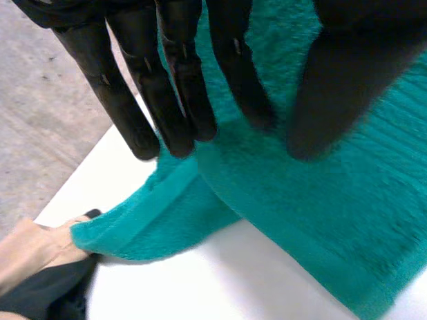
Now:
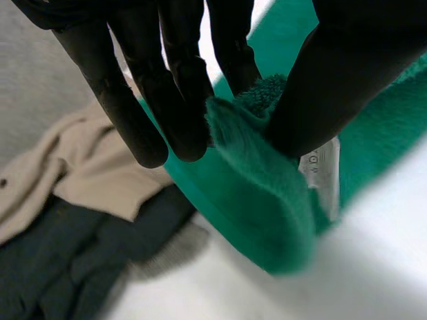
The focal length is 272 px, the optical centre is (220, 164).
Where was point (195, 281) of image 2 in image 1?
out of view
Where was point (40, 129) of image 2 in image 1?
out of view
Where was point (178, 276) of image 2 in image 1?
out of view
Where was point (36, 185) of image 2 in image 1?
out of view
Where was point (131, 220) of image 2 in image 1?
out of view
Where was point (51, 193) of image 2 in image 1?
out of view
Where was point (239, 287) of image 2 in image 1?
out of view
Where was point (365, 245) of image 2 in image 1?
out of view
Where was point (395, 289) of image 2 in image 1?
out of view
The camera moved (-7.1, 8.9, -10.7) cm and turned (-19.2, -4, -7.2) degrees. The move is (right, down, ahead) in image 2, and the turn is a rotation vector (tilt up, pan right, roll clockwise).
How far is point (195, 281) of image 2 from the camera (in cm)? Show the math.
Match in image 1: out of view, so can't triangulate
Estimated depth ≈ 25.4 cm
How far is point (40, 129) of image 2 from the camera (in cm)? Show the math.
Match in image 1: out of view, so can't triangulate
Estimated depth ≈ 57.3 cm
